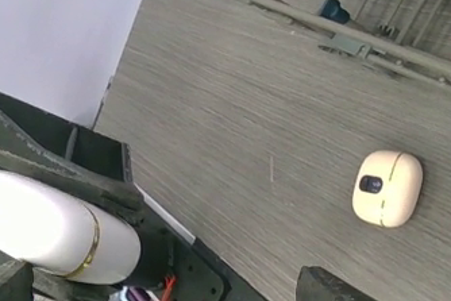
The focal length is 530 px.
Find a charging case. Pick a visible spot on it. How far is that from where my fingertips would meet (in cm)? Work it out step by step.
Where the fingertips would meet: at (162, 278), depth ≈ 14.9 cm
Charging case: at (388, 186), depth ≈ 36.4 cm
Ahead = object depth − fingertip depth = 36.4 − 14.9 = 21.5 cm
Right of the fingertips ≈ 15.2 cm
Down from the fingertips ≈ -3.7 cm
Distance = √(ahead² + right² + down²) = √(21.5² + 15.2² + (-3.7)²) = 26.6 cm
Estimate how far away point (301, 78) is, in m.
0.462
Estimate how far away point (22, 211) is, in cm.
14.6
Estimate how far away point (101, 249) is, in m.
0.149
